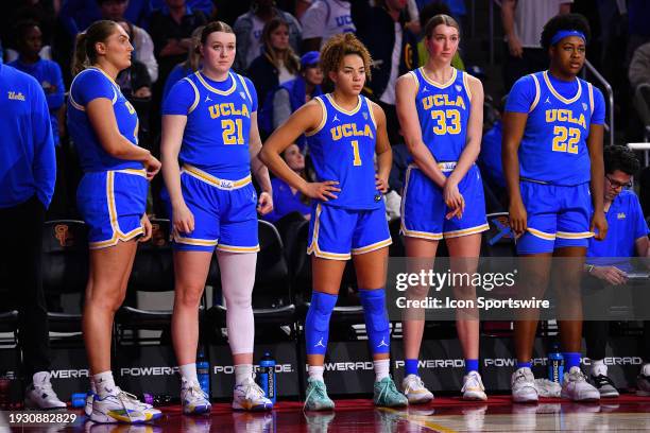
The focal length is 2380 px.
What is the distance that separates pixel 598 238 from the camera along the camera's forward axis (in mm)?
14359

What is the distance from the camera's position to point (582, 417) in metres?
12.0

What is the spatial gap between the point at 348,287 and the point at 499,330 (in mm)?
1080

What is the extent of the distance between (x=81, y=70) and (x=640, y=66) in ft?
32.0

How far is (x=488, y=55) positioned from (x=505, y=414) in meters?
12.6

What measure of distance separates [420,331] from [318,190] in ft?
4.01

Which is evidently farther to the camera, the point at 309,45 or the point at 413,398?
the point at 309,45

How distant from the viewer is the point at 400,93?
1369 cm

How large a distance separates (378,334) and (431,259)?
0.79 m

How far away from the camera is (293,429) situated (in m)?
11.1

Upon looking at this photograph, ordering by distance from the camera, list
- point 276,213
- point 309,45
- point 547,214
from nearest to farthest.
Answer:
point 547,214 < point 276,213 < point 309,45

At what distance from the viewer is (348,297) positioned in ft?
51.9

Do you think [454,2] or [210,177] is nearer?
[210,177]

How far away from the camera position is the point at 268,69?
776 inches

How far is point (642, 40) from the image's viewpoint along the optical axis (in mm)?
21844

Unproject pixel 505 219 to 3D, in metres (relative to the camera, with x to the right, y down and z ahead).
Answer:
(1.20, 0.02, 15.79)

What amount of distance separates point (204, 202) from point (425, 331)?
11.2 feet

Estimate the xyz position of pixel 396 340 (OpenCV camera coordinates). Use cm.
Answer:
(45, 78, 1501)

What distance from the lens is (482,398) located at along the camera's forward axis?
13570 mm

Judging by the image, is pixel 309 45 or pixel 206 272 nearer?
pixel 206 272

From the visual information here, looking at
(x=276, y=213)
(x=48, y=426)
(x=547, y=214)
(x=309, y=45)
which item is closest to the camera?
(x=48, y=426)

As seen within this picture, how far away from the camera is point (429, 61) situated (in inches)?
547

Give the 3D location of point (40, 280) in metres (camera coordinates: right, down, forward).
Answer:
(-1.53, 0.35, 12.79)
